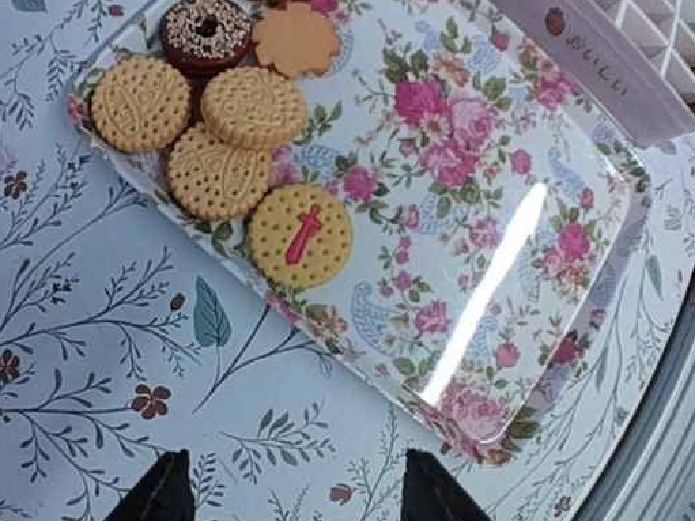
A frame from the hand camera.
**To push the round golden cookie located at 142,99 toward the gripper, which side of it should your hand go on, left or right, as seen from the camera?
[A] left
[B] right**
[A] left

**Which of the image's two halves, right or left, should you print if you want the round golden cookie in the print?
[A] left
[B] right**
[A] left

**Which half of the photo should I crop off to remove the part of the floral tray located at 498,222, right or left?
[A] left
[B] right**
[B] right

